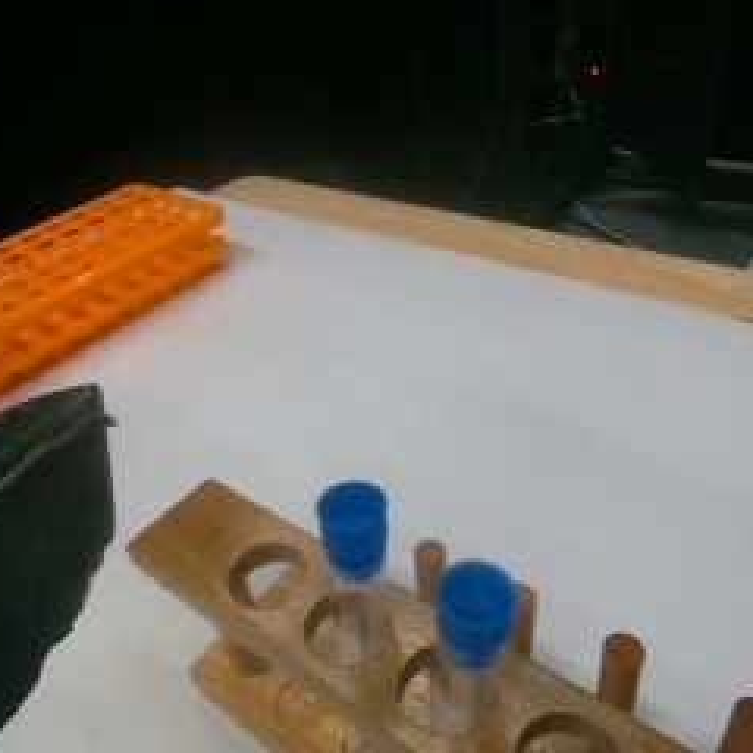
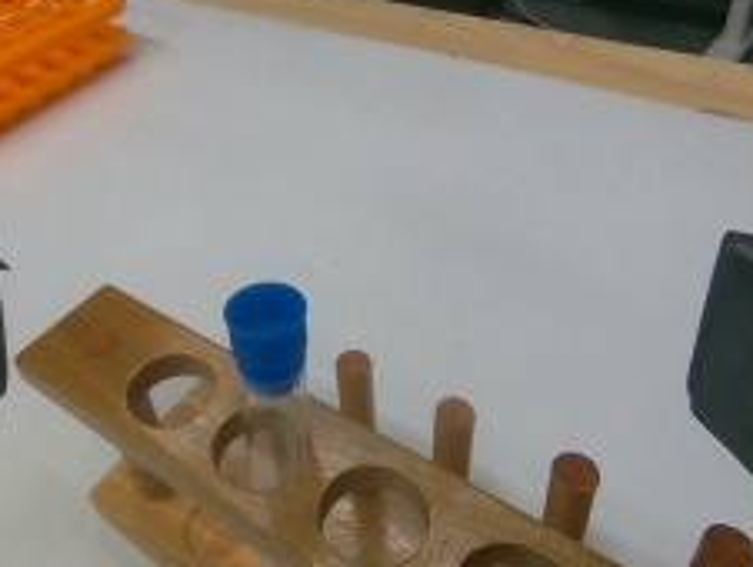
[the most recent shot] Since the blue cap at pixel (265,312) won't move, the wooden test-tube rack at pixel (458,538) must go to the left in the image to meet it.
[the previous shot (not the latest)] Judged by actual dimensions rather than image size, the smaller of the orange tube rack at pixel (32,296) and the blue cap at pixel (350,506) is the blue cap.
